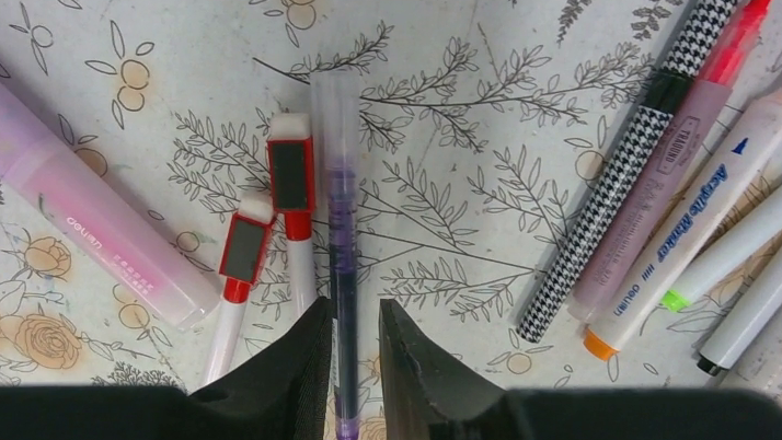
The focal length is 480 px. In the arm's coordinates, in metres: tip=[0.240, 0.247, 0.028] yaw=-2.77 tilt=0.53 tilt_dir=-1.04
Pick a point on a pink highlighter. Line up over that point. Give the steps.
Pink highlighter: at (54, 192)
Spot straight below the gripper: (361, 284)
Gap right in the image: about -0.099 m
Gap up in the image: about 0.035 m
Image right, in the arm's axes = (cos(yaw), sin(yaw)) = (cos(-2.77), sin(-2.77)) = (-0.932, -0.363)
Image up, in the arm's axes = (-sin(yaw), cos(yaw)) = (0.363, -0.932)
Move = gap right * image right + gap up * image up = -0.099 * (-0.932, -0.363) + 0.035 * (0.363, -0.932) = (0.105, 0.003) m
New position = tip + move = (0.240, 0.247) + (0.105, 0.003) = (0.345, 0.250) m
Length of the move = sqrt(0.105^2 + 0.003^2) = 0.105 m
Already lined up (within 0.02 m)? 0.105 >= 0.02, so no
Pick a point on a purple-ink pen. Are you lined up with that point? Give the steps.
Purple-ink pen: at (342, 257)
Spot straight below the gripper: (361, 284)
Gap right in the image: about -0.006 m
Gap up in the image: about 0.011 m
Image right, in the arm's axes = (cos(yaw), sin(yaw)) = (cos(-2.77), sin(-2.77)) = (-0.932, -0.363)
Image up, in the arm's axes = (-sin(yaw), cos(yaw)) = (0.363, -0.932)
Move = gap right * image right + gap up * image up = -0.006 * (-0.932, -0.363) + 0.011 * (0.363, -0.932) = (0.010, -0.008) m
New position = tip + move = (0.240, 0.247) + (0.010, -0.008) = (0.250, 0.239) m
Length of the move = sqrt(0.010^2 + (-0.008)^2) = 0.013 m
Lined up (within 0.02 m)? 0.013 < 0.02, so yes
